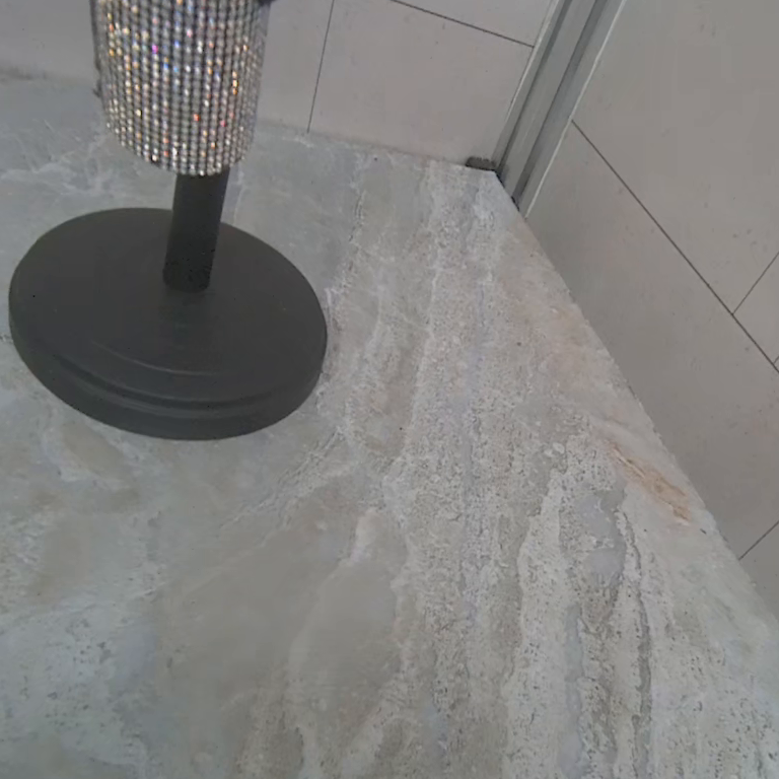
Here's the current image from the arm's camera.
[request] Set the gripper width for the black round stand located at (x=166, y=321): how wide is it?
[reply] 0.110 m
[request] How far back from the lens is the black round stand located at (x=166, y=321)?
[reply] 0.256 m
